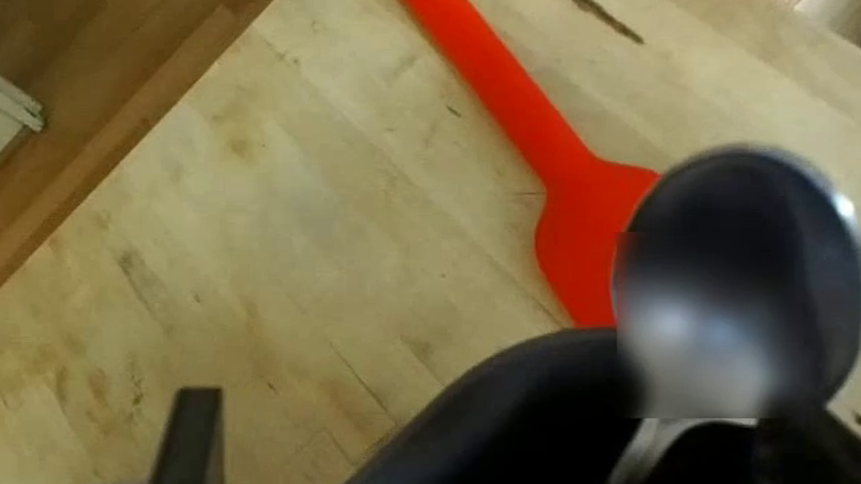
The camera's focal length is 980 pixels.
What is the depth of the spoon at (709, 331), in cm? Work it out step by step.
Physical size ≈ 4.1 cm
Edges: (618, 324), (860, 344)
Apparent size = sqrt((860 - 618)^2 + (344 - 324)^2) = 243 px
Distance = focal length * physical size / apparent size = 980 * 4.1 / 243 = 16.5 cm
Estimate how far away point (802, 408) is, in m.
0.148
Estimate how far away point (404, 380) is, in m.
0.382
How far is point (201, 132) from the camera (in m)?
0.469
